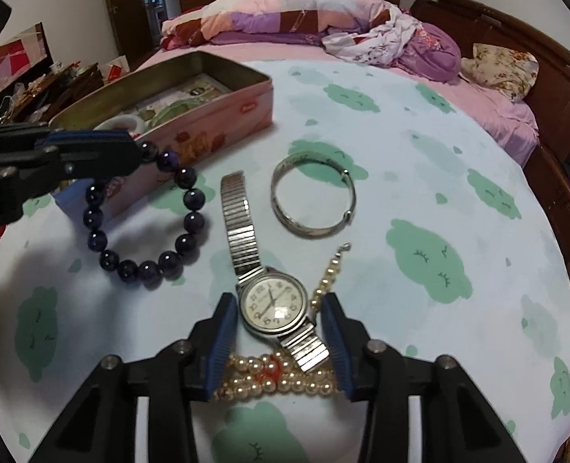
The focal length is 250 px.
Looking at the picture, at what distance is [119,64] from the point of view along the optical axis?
187.1 cm

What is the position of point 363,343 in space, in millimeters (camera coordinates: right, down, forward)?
(29, 40, 79)

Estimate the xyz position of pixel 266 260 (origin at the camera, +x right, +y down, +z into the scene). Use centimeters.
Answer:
(-1.0, 1.7, 13.9)

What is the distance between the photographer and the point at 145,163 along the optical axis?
11.1cm

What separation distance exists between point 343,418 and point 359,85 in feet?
1.07

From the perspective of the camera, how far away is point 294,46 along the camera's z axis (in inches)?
32.13

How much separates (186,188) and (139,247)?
5.0 centimetres

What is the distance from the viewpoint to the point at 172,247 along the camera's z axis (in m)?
0.14

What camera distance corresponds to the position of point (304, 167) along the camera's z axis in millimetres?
183

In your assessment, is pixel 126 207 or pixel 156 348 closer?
pixel 156 348

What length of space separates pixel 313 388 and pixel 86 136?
0.16 meters

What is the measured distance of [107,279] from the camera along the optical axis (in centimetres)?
12.6

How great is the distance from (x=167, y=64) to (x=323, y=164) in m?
0.22

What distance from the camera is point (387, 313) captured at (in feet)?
0.40

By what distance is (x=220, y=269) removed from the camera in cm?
13.5

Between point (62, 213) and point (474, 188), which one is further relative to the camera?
point (474, 188)

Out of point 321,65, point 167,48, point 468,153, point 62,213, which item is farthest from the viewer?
point 167,48

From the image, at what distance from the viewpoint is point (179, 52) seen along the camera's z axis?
0.85 m

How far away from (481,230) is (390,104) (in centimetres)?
17.3

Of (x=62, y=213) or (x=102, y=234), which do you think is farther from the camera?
(x=62, y=213)

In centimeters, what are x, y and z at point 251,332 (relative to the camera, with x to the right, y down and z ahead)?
(-1.6, 5.0, 11.5)

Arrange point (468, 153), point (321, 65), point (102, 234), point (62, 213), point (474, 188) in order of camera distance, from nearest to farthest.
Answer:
1. point (102, 234)
2. point (62, 213)
3. point (474, 188)
4. point (468, 153)
5. point (321, 65)

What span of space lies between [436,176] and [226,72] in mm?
235
